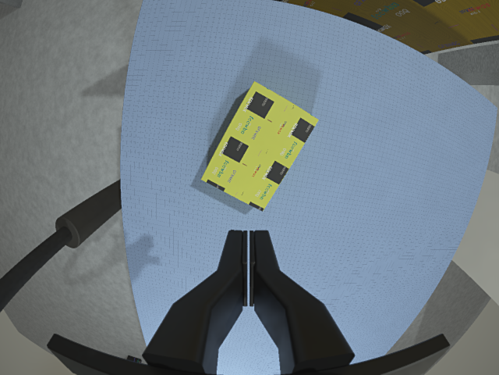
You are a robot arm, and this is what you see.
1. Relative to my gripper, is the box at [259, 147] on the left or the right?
For the box at [259, 147], it's right.
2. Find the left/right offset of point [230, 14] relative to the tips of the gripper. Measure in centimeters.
I'd say 3.2 centimeters to the left.
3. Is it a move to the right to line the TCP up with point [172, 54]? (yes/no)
no
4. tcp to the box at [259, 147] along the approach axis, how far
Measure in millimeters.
259 millimeters.
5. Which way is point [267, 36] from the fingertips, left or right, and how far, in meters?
0.033 meters to the right or so.
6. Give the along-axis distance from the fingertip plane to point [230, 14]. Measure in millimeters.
Point [230, 14]: 318 millimeters.
